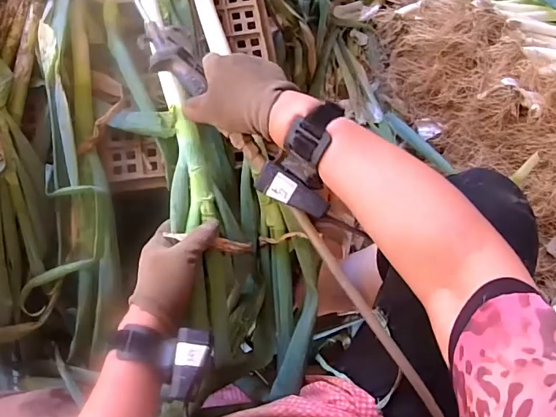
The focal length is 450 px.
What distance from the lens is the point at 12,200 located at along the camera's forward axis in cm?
49.2

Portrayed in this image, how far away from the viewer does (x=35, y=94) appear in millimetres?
573

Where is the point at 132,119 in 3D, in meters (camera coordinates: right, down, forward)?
(-0.182, -0.115, 0.547)

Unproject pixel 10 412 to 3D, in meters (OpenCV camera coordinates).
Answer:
(-0.268, 0.219, 0.376)

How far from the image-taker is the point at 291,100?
389mm

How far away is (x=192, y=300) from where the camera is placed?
18.18 inches

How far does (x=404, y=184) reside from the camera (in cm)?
34.2

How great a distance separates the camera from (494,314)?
0.262m

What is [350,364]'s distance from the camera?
514mm

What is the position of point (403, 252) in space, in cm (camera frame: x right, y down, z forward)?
(10.2, 3.2, 35.1)

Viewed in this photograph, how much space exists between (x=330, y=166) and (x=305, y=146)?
2.7 cm

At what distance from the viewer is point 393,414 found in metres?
0.445

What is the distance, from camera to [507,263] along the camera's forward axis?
29.3 centimetres
